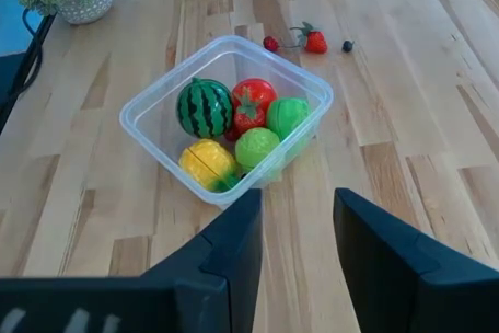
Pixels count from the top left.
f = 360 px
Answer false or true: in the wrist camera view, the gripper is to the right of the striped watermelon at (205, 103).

True

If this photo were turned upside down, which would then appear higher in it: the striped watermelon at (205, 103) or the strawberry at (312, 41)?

The striped watermelon

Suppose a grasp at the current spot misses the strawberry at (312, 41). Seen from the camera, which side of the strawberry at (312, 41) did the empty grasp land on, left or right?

Left

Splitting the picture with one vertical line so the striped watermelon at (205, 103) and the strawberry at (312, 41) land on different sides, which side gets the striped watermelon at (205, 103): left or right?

Left

